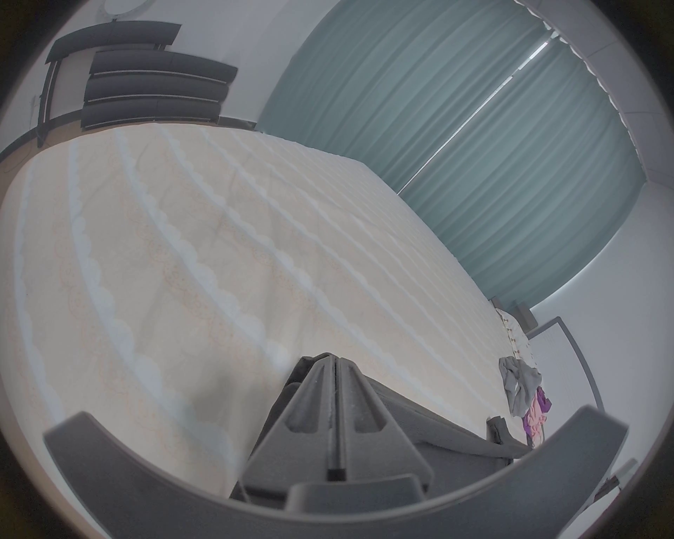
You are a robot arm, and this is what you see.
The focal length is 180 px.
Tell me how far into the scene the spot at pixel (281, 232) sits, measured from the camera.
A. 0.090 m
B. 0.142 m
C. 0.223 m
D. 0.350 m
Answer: C
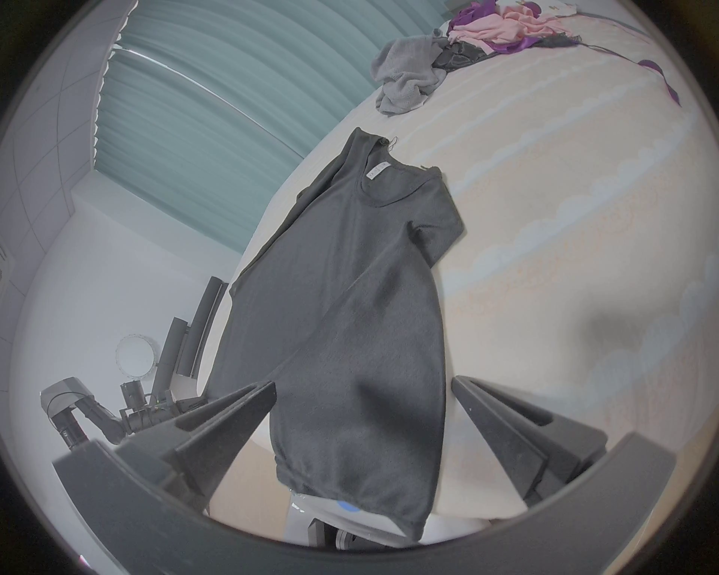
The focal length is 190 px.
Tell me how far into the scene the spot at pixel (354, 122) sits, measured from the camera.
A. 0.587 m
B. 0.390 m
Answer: A
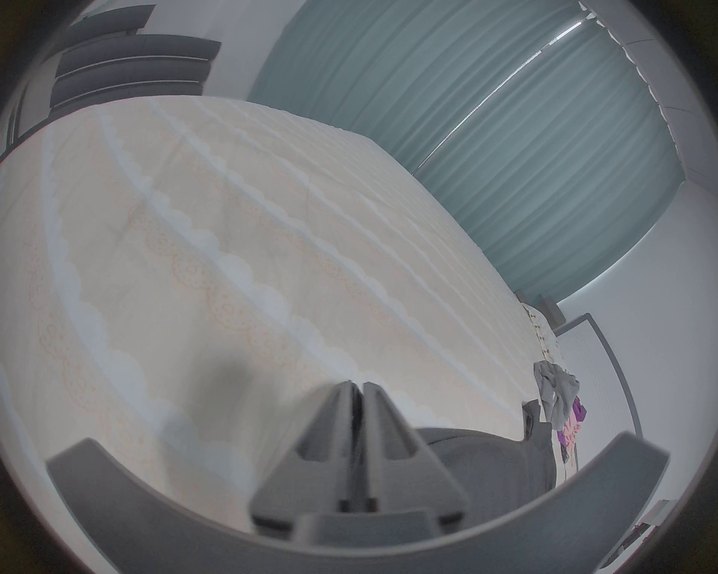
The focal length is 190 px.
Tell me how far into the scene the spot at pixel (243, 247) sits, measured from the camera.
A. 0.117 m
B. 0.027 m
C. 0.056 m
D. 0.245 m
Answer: A
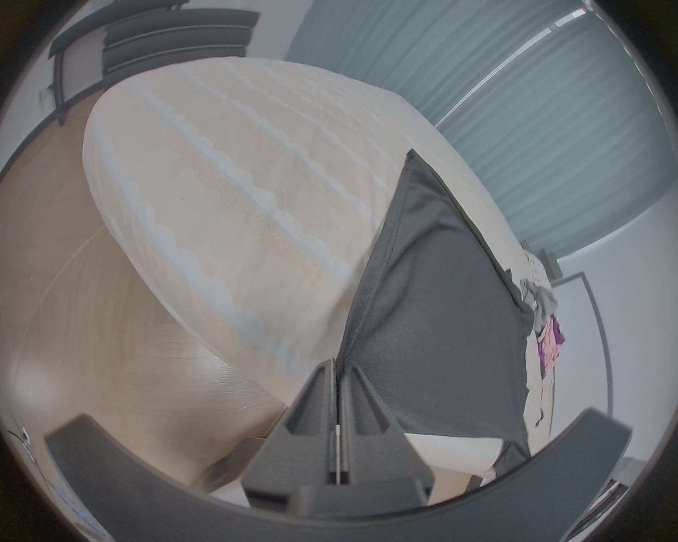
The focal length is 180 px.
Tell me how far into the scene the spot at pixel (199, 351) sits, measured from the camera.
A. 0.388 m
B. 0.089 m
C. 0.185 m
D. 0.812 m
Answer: A
